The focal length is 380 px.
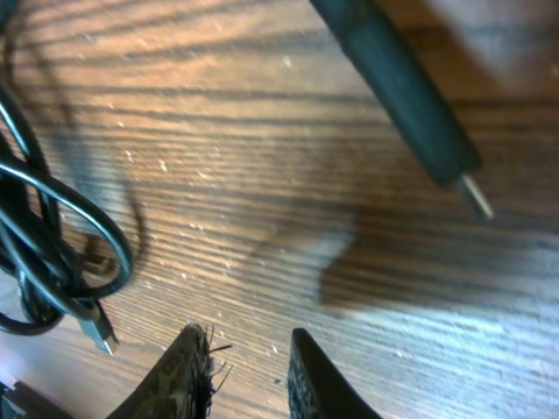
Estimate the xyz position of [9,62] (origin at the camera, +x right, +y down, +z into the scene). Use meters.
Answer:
(-0.083, -0.045, 0.110)

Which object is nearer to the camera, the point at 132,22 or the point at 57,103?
the point at 132,22

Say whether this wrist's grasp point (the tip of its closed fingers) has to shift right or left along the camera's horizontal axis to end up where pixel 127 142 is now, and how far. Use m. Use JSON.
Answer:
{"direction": "left", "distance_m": 0.037}

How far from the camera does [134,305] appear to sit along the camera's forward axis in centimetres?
15.9

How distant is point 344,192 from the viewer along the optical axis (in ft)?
0.266

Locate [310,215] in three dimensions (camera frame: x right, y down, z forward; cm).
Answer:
(0.7, 0.1, 8.9)

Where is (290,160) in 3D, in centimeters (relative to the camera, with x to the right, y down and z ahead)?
(0.2, -1.1, 8.3)

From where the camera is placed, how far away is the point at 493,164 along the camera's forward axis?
0.213 feet

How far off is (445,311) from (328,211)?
0.034 meters

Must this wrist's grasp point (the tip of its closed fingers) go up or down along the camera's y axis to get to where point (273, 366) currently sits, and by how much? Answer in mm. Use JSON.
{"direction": "down", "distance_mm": 20}

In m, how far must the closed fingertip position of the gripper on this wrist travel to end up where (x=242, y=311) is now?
0.028

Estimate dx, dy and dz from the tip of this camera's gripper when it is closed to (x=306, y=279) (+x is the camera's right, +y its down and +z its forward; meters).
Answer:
(0.014, -0.016, 0.006)

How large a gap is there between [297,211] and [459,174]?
1.39 inches

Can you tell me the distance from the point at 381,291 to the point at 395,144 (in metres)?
0.037

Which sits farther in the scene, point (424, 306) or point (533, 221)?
point (424, 306)

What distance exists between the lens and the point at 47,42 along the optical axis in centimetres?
9.8

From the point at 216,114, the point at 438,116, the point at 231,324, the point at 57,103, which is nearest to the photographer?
the point at 438,116

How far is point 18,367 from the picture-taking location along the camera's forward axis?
1.249 feet

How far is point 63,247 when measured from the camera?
118 mm

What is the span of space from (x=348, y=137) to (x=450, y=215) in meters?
0.024

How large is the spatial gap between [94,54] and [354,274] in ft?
0.278

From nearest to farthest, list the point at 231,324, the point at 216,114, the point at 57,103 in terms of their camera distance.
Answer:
1. the point at 216,114
2. the point at 57,103
3. the point at 231,324

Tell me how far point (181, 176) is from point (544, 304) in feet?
0.282

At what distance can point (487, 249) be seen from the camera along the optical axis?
7.3cm

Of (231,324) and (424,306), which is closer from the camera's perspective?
(424,306)

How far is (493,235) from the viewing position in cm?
7.2

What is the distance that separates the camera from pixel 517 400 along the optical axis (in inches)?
3.54
